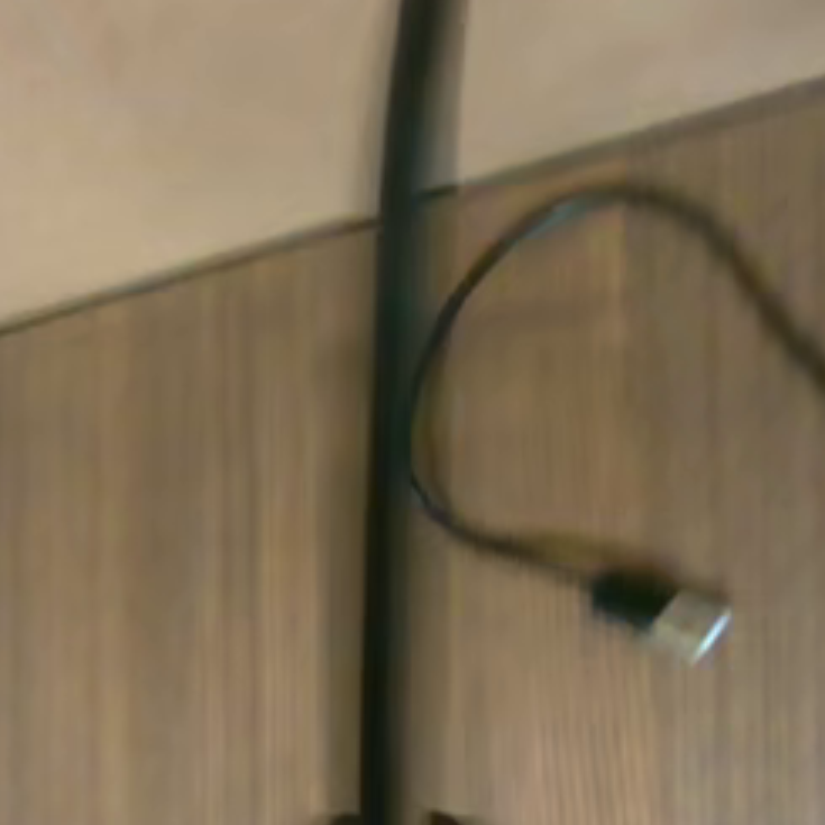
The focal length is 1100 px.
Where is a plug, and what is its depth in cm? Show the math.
Location: (675, 617)
Opposite edges: (596, 572), (718, 638)
Apparent span = √((718 - 596)² + (638 - 572)²) = 139 px
True span ≈ 3.2 cm
Distance from the camera = focal length · true span / apparent span = 1100 · 3.2 / 139 = 25.3 cm
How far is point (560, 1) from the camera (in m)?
0.213
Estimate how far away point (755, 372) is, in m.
0.246
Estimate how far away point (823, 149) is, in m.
0.241
